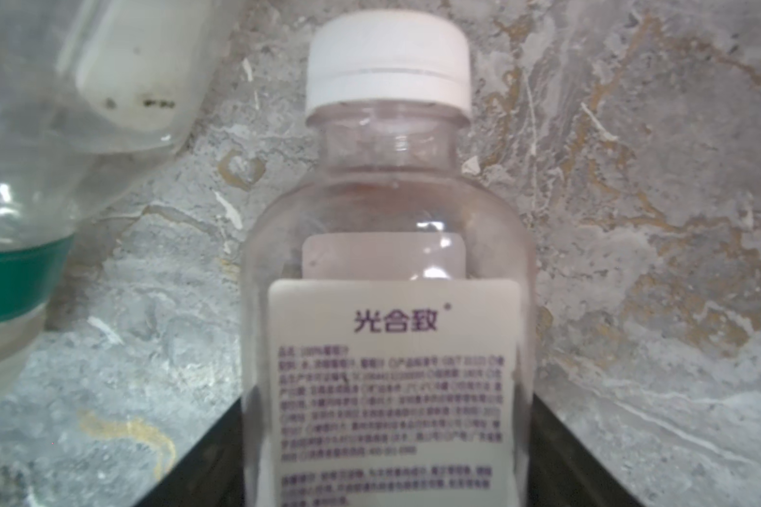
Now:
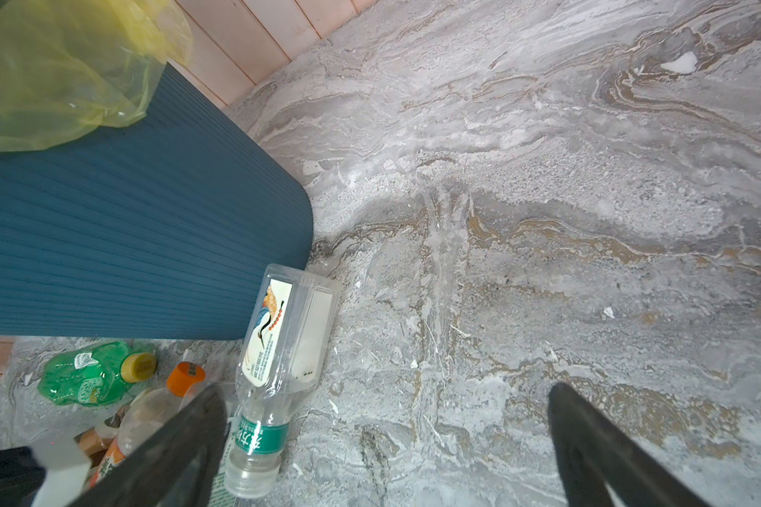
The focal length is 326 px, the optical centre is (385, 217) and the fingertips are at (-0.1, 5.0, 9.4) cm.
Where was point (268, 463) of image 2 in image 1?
out of view
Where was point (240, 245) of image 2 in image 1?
out of view
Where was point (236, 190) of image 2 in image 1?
out of view
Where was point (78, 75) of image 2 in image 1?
out of view
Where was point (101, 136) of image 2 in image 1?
out of view
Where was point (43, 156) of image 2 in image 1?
out of view
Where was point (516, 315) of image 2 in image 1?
[721, 127]
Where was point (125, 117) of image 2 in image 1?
out of view
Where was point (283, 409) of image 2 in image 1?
[52, 196]
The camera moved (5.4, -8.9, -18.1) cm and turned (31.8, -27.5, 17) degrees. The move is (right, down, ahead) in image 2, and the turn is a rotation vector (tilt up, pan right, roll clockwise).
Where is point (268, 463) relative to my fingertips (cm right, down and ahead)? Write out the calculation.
Match in image 1: out of view, so can't triangulate
Depth by eye ≈ 25.2 cm
Right of the camera ≈ -9.0 cm
Down from the camera ≈ 17.9 cm
Offset = (right, down, depth) − fingertips = (-9.0, 17.9, 25.2) − (-0.1, 5.0, 9.4) = (-8.9, 12.9, 15.8) cm
Is that point where the fingertips would close? no
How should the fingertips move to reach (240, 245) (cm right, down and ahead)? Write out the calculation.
Match in image 1: out of view, so can't triangulate
Depth by eye ≈ 27.0 cm
Right of the camera = (x − centre x) × depth ÷ focal length = (240 − 385) × 27.0 ÷ 326 = -12.0 cm
Down from the camera = (y − centre y) × depth ÷ focal length = (245 − 217) × 27.0 ÷ 326 = 2.3 cm
Offset = (right, down, depth) − fingertips = (-12.0, 2.3, 27.0) − (-0.1, 5.0, 9.4) = (-11.9, -2.7, 17.6) cm
Is that point where the fingertips would close? no
